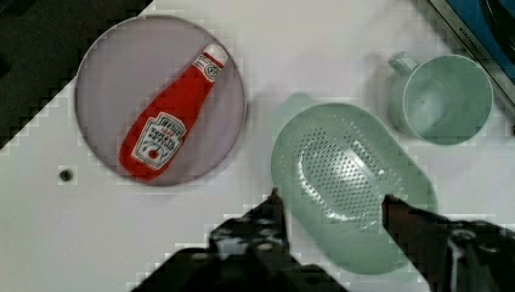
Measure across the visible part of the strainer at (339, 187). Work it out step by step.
True size ≈ 18.2 cm
Edge pixels: (299, 222), (394, 141)
Size in the image = √((394 − 299)² + (222 − 141)²) = 125 px
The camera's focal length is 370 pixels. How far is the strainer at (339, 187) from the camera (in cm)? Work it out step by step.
Depth = focal length × true size / size in the image = 370 × 18.2 / 125 = 53.9 cm
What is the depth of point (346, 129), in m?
0.555
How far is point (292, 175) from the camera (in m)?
0.556
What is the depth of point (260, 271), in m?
0.098
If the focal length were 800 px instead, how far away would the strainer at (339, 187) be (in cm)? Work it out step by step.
Depth = focal length × true size / size in the image = 800 × 18.2 / 125 = 116.5 cm
